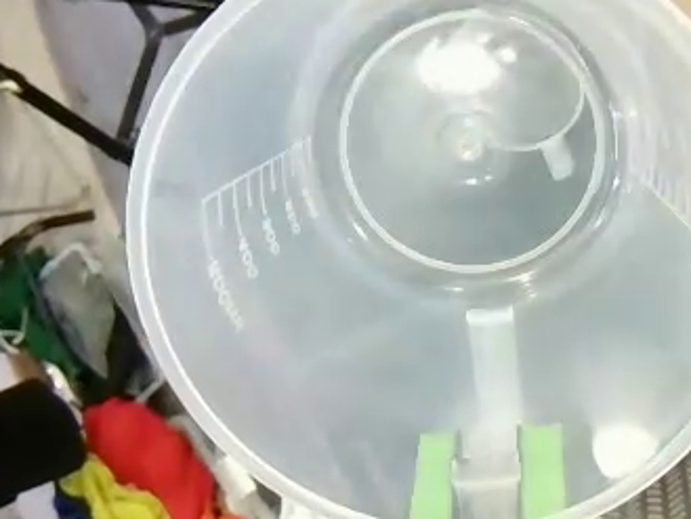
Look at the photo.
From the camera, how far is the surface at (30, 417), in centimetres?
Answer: 145.9 centimetres
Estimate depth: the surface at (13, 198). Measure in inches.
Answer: 76.2 inches
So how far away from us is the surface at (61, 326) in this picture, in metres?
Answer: 1.716 metres
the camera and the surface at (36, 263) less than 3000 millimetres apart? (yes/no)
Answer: Yes
